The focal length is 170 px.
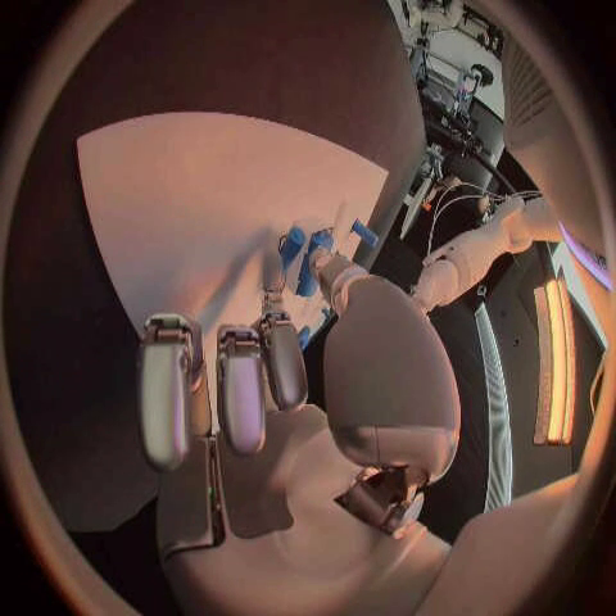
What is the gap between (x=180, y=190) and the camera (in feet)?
0.219

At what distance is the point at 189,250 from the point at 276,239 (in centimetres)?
7.8

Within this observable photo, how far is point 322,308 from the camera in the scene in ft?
1.275

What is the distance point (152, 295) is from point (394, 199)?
0.573 meters

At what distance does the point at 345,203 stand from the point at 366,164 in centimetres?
5.5

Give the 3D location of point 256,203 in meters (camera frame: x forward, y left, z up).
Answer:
(0.110, 0.033, 0.059)

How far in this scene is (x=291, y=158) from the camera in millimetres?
110

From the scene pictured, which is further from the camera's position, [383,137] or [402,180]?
[402,180]

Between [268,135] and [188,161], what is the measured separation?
5.2 centimetres

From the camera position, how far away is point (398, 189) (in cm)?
40.9

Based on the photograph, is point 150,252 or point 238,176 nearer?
point 150,252

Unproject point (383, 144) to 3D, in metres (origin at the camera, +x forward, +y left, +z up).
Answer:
(0.198, -0.120, 0.196)

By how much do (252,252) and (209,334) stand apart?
0.233 feet

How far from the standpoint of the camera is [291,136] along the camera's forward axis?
0.323ft

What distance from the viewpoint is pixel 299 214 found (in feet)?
0.507

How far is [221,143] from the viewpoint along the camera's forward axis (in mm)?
69

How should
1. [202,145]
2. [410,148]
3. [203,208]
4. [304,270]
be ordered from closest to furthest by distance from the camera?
[202,145]
[203,208]
[304,270]
[410,148]

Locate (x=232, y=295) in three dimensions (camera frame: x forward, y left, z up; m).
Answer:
(0.143, 0.062, 0.008)

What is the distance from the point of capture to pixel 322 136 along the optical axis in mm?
118

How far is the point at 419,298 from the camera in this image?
1.191 ft

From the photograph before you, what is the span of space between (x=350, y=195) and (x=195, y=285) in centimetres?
20.8

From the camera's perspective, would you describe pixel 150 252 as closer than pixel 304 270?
Yes

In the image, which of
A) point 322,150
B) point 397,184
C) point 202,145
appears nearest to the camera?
point 202,145
